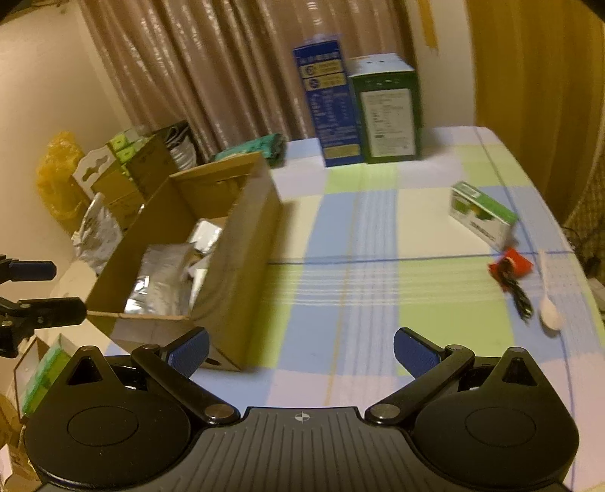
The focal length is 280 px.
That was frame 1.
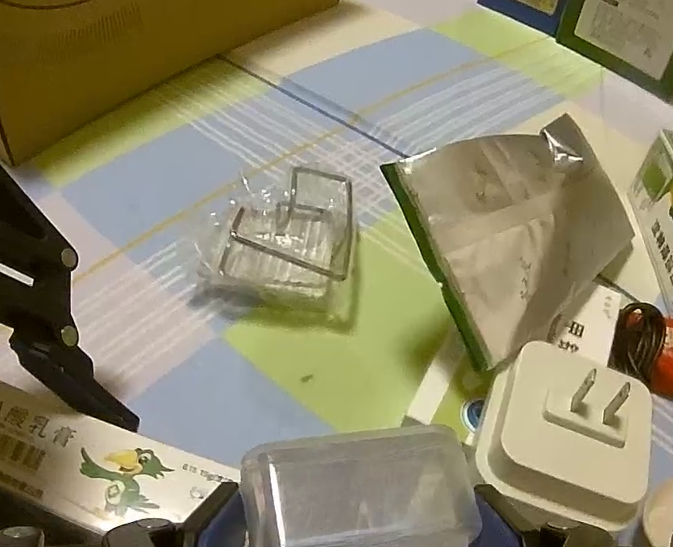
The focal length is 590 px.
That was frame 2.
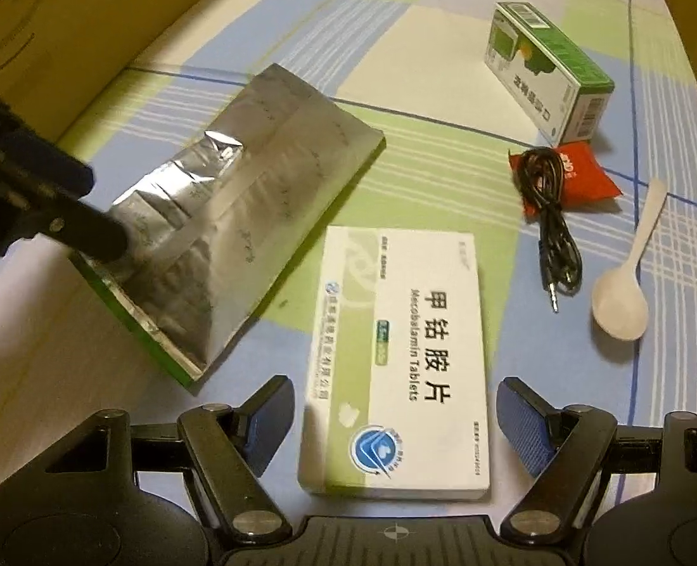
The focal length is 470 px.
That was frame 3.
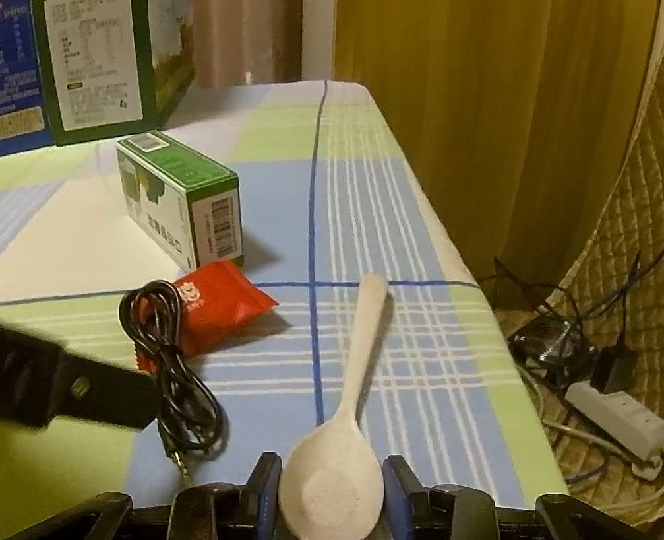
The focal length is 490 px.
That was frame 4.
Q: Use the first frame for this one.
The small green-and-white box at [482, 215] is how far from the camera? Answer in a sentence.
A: The camera sees the small green-and-white box at [482, 215] at a depth of 0.351 m.
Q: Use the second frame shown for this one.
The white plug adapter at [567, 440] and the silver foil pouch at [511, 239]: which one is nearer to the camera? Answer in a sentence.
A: Weighing the white plug adapter at [567, 440] against the silver foil pouch at [511, 239] for camera distance, the nearer is the white plug adapter.
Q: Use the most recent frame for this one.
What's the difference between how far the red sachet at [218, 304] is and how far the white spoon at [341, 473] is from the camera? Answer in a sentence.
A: The red sachet at [218, 304] sits deeper in the scene than the white spoon at [341, 473], by 0.080 m.
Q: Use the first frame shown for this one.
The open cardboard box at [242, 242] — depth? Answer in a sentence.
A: The depth at the open cardboard box at [242, 242] is 0.374 m.
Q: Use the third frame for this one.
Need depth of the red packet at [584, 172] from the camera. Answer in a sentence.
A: Judging by eye, the red packet at [584, 172] is 0.257 m from the camera.
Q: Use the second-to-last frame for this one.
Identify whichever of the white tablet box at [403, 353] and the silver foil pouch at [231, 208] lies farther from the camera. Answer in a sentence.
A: Of the white tablet box at [403, 353] and the silver foil pouch at [231, 208], the more distant from the viewpoint is the silver foil pouch.
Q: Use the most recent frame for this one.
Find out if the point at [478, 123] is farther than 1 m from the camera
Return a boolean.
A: false
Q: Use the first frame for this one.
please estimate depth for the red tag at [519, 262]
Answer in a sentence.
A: The depth at the red tag at [519, 262] is 0.309 m.
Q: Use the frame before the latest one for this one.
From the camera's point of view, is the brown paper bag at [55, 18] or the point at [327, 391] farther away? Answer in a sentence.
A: When the point at [327, 391] and the brown paper bag at [55, 18] are compared by camera distance, the farther is the brown paper bag at [55, 18].
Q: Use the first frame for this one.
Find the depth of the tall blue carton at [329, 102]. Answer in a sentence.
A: The distance from the camera to the tall blue carton at [329, 102] is 0.498 m.
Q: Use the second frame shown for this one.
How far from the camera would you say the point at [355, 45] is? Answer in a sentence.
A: Measured from the camera, the point at [355, 45] is 0.475 m away.
